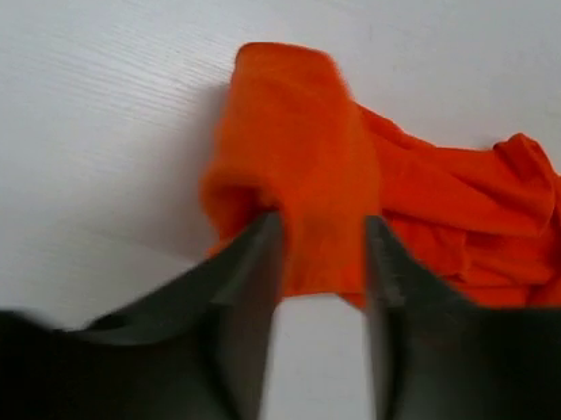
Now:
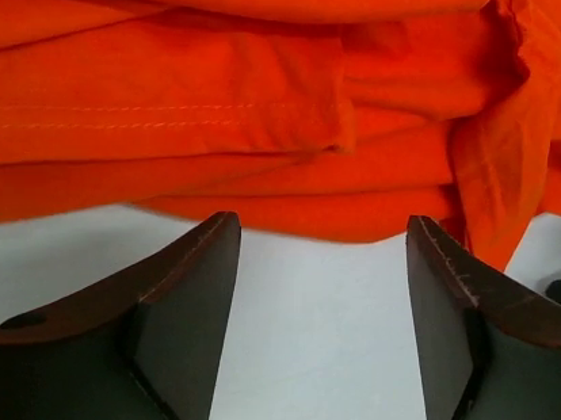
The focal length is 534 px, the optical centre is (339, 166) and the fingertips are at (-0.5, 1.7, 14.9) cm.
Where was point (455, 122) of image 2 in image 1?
[532, 288]
